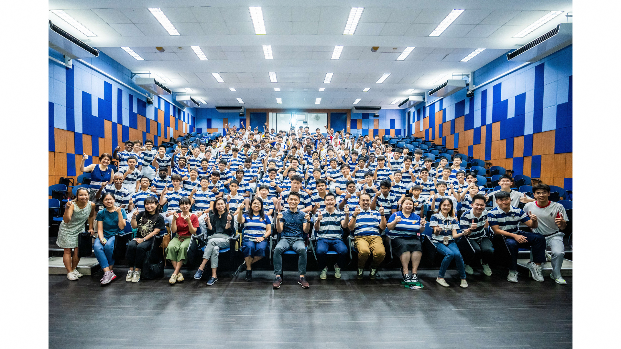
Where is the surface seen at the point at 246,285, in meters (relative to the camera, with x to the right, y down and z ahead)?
(-0.75, 1.31, 3.28)

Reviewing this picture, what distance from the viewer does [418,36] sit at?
21.0 feet

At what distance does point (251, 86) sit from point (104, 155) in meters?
7.04

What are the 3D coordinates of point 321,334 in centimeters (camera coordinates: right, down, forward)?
(9, 129, 225)

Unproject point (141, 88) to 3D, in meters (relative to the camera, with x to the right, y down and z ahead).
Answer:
(-6.16, -3.15, 10.16)

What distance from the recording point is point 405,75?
31.8ft

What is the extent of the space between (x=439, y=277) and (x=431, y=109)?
36.9ft

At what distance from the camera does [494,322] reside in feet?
8.00

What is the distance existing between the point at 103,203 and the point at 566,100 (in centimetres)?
884

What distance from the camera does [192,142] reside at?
34.6 ft

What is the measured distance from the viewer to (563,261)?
152 inches

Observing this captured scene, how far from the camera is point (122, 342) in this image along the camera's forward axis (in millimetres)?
2135

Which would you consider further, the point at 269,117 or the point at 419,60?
the point at 269,117

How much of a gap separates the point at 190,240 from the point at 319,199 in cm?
182

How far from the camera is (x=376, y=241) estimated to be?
11.7 feet

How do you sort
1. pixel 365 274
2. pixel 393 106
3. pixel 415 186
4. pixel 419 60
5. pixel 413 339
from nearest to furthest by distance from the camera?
pixel 413 339, pixel 365 274, pixel 415 186, pixel 419 60, pixel 393 106

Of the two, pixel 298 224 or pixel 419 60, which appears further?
pixel 419 60

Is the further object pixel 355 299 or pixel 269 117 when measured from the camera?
pixel 269 117

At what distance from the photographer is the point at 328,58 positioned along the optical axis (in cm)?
815

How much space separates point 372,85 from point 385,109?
17.3 feet

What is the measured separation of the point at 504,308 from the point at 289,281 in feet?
7.38

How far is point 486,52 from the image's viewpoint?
791 centimetres

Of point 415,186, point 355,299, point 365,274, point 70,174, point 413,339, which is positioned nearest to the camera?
point 413,339
